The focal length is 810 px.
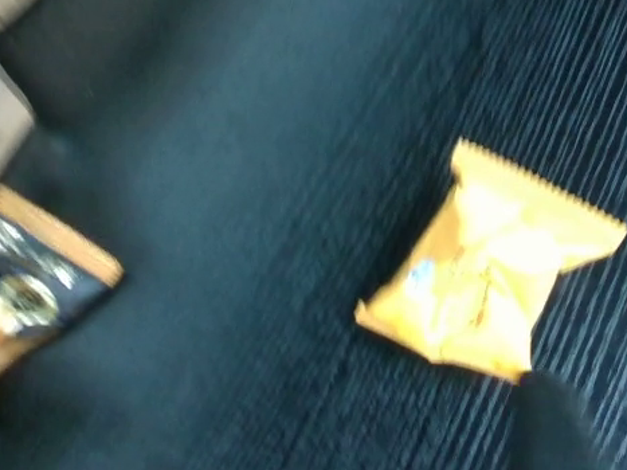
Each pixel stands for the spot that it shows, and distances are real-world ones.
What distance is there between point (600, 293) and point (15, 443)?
0.777 ft

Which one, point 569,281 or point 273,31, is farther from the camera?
point 273,31

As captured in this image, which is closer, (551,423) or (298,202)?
(551,423)

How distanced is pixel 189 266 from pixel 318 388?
0.07 metres

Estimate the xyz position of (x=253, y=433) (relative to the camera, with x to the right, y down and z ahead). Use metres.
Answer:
(-0.023, 0.076, 0.314)

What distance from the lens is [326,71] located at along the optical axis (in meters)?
0.37

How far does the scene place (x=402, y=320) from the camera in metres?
0.30

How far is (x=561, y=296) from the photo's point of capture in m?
0.33

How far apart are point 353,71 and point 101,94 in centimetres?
11.5

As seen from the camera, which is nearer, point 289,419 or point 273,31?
point 289,419

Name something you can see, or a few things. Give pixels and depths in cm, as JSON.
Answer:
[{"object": "orange-and-black packet", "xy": [4, 302], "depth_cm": 32.4}]

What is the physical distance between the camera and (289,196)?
13.69 inches

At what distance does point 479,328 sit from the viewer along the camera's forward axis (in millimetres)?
294

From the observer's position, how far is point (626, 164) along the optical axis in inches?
13.45

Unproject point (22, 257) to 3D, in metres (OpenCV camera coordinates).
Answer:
(-0.117, 0.009, 0.331)

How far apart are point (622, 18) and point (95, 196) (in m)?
0.25

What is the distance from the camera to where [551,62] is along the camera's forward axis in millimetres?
361

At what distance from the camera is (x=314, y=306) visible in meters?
0.33
